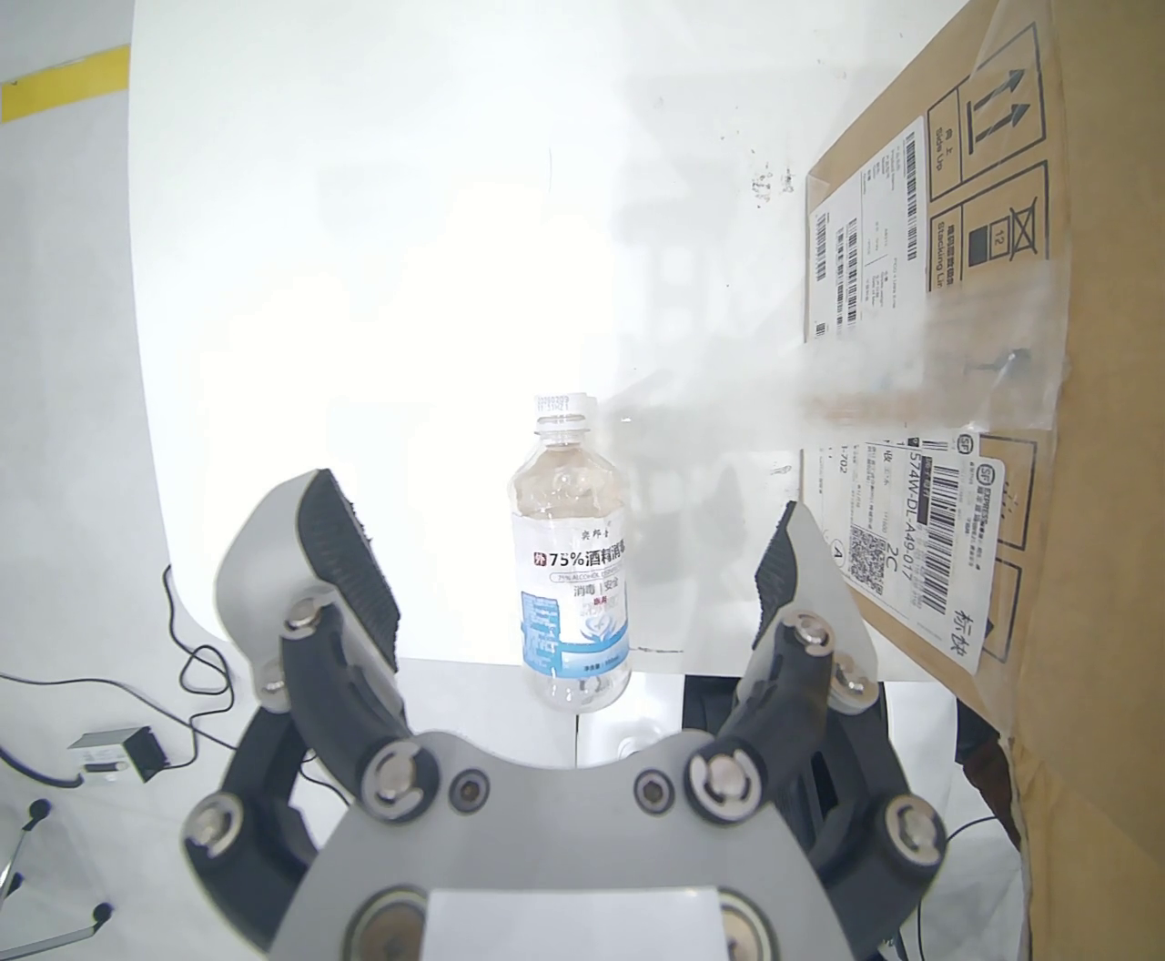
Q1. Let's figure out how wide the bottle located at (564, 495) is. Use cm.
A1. Just about 6.0 cm.

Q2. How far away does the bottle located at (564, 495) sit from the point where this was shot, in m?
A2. Close to 0.228 m.

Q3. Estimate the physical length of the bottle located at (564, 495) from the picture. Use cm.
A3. That's around 17.6 cm.

